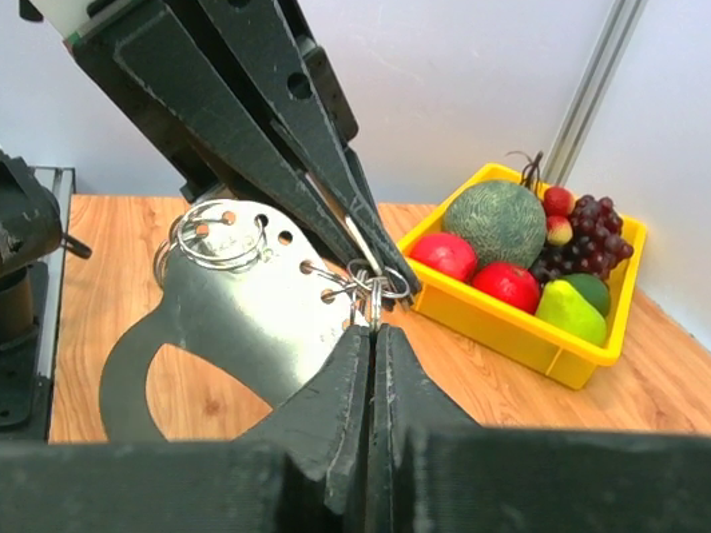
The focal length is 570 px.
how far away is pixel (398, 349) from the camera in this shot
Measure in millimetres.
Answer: 123
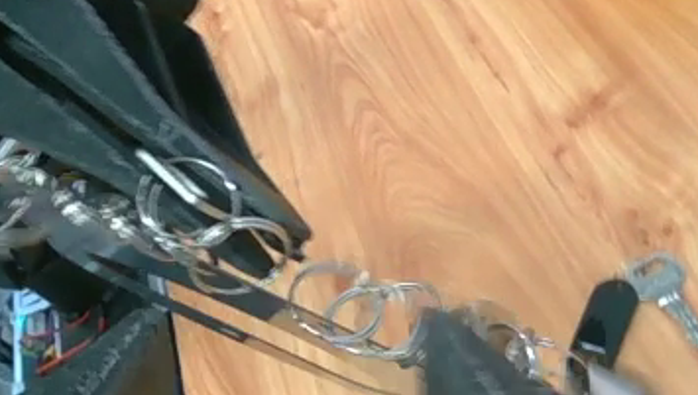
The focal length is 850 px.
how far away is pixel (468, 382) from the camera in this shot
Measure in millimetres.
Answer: 106
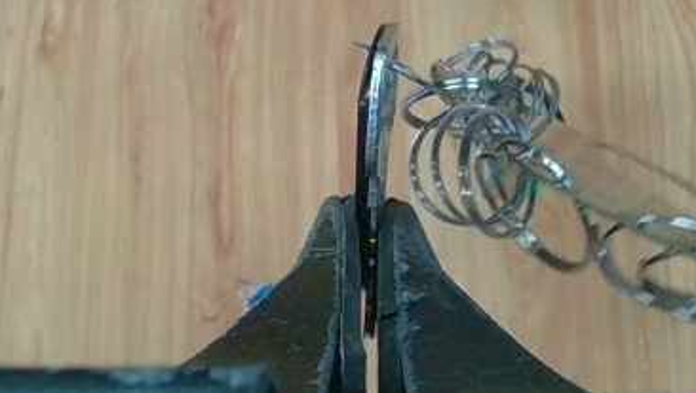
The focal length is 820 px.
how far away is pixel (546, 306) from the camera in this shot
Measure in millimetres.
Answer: 372
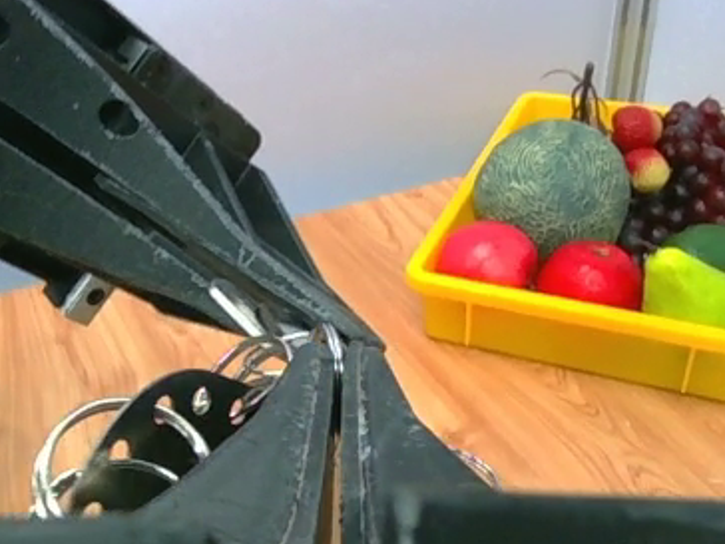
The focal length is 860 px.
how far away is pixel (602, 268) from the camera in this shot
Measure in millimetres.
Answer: 589
